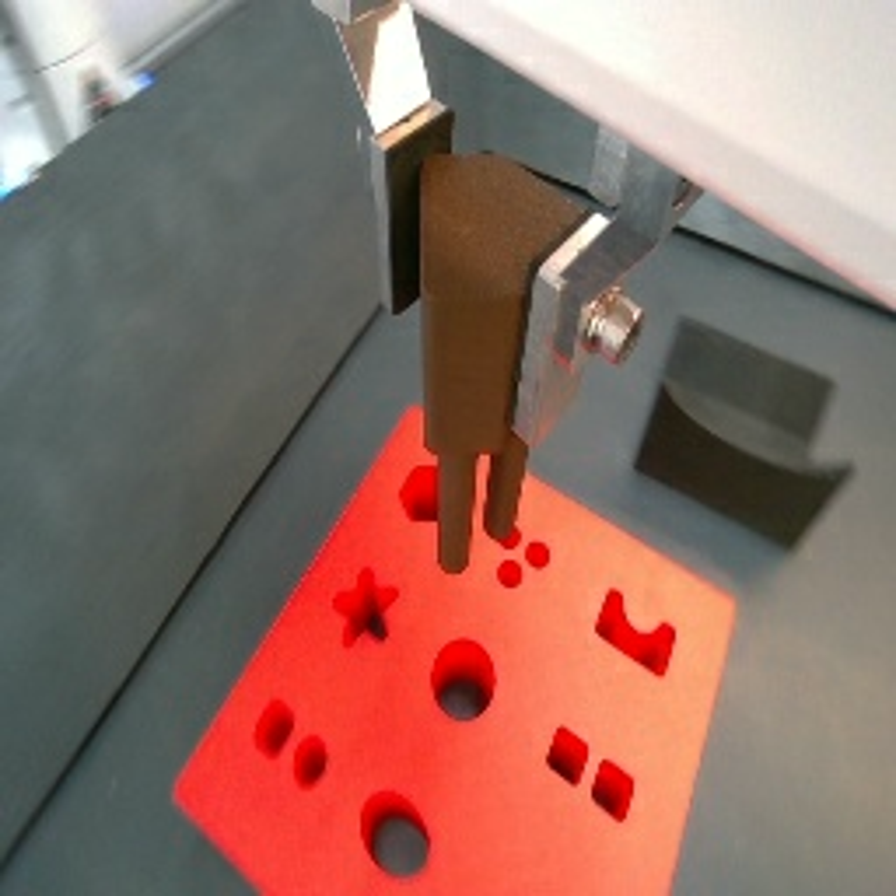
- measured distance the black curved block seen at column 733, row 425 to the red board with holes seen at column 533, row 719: 26.2 centimetres
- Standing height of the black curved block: 6.4 centimetres
